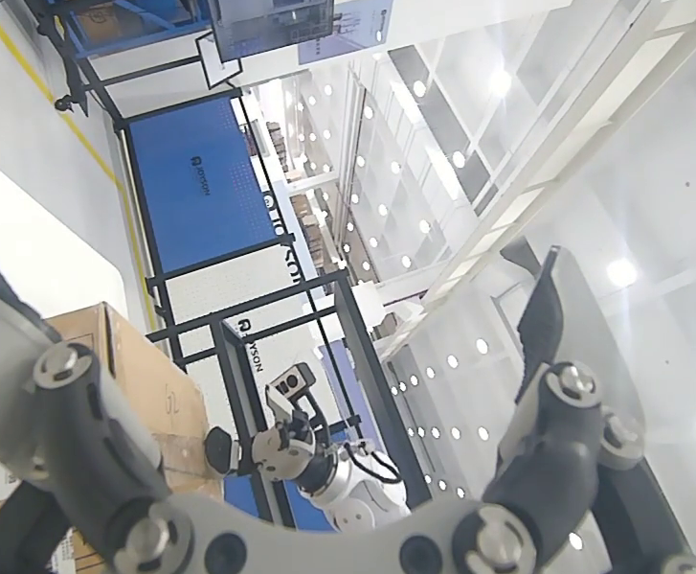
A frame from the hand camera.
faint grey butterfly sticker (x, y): not in the image
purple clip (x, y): purple clip not visible
